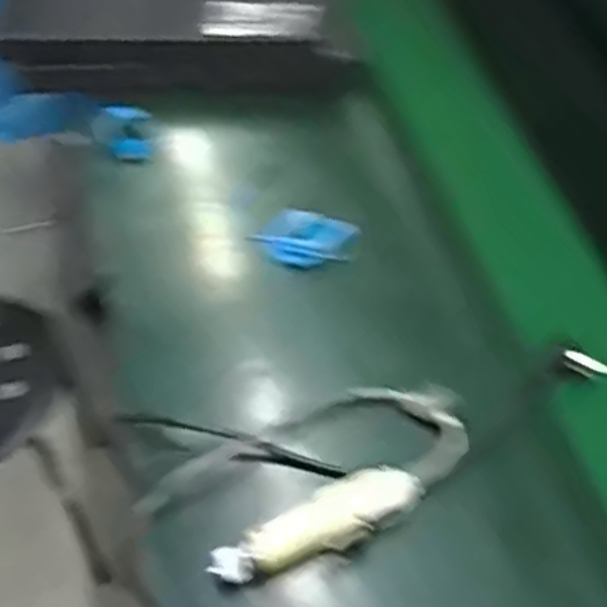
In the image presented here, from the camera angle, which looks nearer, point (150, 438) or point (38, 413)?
point (150, 438)

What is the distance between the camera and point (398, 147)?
1.042 meters

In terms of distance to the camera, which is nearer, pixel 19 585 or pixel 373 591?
pixel 373 591

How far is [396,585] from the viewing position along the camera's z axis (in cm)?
74.9

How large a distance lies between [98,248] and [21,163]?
3.914 ft

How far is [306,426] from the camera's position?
30.80 inches

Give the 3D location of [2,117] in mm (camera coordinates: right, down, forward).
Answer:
(-682, -420, 1911)

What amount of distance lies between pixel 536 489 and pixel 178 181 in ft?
1.753

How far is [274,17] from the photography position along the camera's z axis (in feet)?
3.642

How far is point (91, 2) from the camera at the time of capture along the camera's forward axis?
126.7 cm

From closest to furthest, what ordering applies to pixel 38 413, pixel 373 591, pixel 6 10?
pixel 373 591, pixel 38 413, pixel 6 10

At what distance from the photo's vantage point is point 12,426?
1.118 metres

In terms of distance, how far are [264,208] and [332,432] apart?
32.5 cm

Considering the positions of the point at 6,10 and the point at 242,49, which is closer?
the point at 242,49

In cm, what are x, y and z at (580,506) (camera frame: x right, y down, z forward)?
(24.5, 18.0, 75.7)

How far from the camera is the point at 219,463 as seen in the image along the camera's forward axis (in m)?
0.745

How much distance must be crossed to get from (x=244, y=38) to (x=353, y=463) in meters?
0.590

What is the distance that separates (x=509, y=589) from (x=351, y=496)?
0.169 metres

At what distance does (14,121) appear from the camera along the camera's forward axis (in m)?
1.958

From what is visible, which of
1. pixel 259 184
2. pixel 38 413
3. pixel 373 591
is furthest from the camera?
pixel 38 413

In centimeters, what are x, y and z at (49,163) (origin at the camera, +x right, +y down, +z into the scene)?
(-63.0, -34.6, 210.1)

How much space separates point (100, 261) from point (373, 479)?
474mm

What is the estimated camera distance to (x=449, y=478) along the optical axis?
789 millimetres
